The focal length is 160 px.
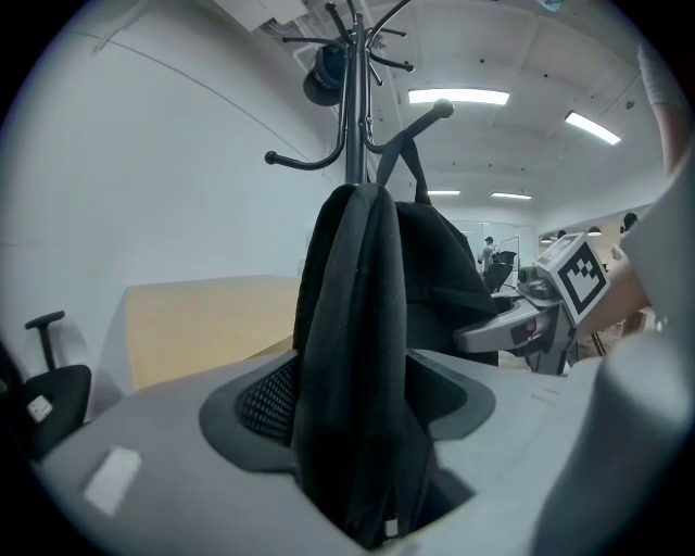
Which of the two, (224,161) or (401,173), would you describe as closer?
(224,161)

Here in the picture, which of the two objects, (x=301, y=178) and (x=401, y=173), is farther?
(x=401, y=173)

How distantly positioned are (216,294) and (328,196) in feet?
6.959

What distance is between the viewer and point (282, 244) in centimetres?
151.9

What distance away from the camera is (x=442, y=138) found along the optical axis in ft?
8.662

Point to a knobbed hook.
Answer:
(432, 114)

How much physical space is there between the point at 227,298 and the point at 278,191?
50.00 inches

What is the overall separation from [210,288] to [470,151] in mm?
5155

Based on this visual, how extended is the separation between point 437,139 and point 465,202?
2.623 meters

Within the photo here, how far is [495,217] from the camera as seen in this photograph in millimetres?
4066

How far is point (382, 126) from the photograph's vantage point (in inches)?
99.49

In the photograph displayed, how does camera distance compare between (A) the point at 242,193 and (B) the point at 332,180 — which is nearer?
(A) the point at 242,193

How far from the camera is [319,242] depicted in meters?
0.113

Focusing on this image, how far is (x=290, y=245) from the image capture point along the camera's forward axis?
1.626 m

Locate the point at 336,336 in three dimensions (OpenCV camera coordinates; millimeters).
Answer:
(-8, 35, 89)

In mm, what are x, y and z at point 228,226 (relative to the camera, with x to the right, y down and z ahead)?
(-864, -345, 986)

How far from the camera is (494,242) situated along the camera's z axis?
411.6 centimetres

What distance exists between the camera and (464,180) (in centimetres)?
389.3
